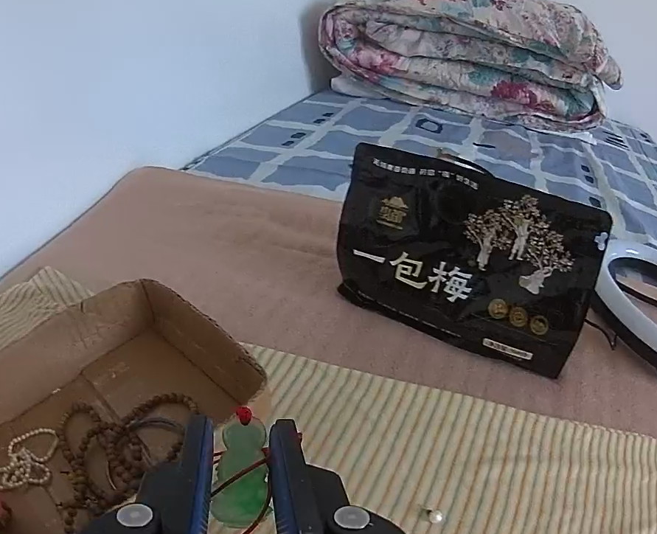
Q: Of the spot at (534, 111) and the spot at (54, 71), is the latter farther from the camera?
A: nope
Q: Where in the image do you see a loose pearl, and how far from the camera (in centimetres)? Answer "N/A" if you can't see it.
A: (433, 515), 26.4 cm
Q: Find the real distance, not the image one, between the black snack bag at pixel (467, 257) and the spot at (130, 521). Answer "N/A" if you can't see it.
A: 35.4 cm
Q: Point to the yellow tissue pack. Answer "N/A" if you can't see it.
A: N/A
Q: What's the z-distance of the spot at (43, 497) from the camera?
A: 24.5 cm
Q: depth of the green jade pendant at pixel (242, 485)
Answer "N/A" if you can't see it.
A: 11.0 cm
